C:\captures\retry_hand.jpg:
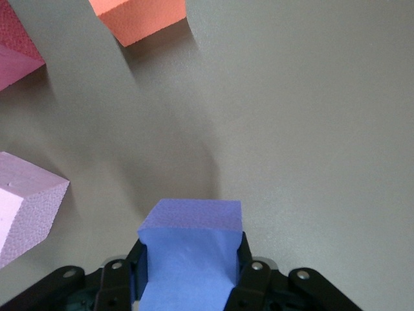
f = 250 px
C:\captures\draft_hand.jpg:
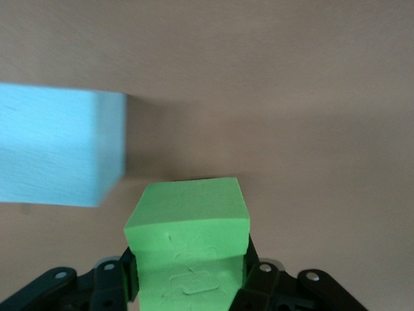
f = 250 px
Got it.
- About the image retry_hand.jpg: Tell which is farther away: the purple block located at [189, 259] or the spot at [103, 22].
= spot at [103, 22]
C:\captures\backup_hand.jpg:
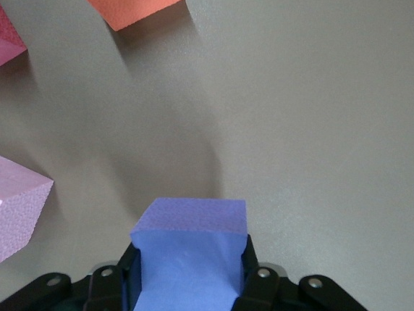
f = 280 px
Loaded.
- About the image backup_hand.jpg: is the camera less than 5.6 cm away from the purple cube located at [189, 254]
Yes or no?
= No
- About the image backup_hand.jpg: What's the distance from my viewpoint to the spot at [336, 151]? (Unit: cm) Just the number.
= 22.7
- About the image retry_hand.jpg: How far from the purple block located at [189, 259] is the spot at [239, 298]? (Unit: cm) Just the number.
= 5.0
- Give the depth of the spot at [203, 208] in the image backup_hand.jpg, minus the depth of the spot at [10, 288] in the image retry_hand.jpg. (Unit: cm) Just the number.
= -7.3
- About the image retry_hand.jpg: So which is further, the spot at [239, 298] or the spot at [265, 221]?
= spot at [265, 221]
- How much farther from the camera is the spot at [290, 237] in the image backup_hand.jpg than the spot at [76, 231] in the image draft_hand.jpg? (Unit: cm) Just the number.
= 4.0
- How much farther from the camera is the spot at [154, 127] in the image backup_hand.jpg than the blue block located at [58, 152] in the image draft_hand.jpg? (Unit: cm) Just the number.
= 10.2
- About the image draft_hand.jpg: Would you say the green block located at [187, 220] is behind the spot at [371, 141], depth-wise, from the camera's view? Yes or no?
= No
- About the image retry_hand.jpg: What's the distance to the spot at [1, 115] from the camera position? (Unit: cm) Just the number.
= 21.8
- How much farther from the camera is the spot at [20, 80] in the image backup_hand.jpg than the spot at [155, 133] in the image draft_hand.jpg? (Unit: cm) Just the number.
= 3.5
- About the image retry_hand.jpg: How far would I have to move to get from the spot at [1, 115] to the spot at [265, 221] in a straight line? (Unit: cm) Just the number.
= 25.4
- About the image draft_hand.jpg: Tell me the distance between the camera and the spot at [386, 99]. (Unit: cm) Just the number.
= 19.1
